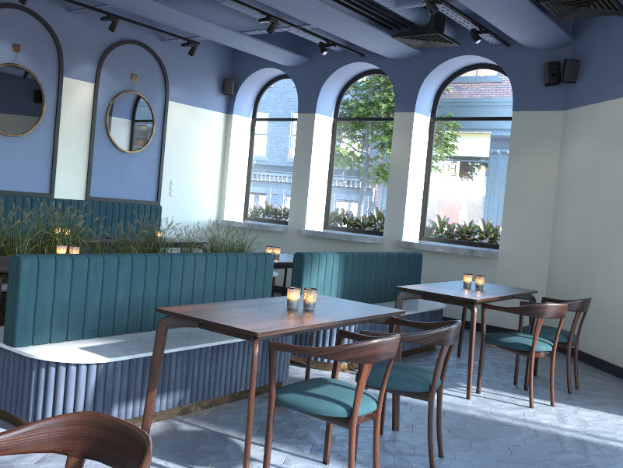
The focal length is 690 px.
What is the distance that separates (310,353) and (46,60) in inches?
261

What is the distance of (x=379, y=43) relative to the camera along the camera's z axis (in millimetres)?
8449

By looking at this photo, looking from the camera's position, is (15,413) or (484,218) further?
(484,218)

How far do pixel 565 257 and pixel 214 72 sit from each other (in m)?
5.90

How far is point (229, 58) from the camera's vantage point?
1090 cm

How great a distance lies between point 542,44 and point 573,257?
2408 mm

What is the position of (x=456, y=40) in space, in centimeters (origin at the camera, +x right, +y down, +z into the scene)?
(183, -243, 876)

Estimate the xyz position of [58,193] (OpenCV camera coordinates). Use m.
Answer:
(-3.21, -0.51, 8.60)

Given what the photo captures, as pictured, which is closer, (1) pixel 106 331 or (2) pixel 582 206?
(1) pixel 106 331

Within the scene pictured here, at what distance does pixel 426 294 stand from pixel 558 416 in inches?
52.0

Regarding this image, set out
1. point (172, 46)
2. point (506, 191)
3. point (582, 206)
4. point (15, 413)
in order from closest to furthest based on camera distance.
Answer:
point (15, 413) < point (582, 206) < point (506, 191) < point (172, 46)

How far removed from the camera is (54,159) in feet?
27.8

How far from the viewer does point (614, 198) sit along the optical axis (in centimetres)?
693

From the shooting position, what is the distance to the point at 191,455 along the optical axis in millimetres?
3597

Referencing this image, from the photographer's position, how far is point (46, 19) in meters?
8.21

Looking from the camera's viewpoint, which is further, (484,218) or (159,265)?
(484,218)

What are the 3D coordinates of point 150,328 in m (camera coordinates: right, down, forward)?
(-1.04, 0.61, 4.43)

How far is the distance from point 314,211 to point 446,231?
2001mm

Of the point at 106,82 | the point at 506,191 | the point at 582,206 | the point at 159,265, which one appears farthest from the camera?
the point at 106,82

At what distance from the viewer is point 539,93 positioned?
8.16m

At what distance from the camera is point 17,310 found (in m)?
3.65

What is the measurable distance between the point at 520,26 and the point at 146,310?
501 cm

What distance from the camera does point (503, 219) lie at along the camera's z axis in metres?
8.38
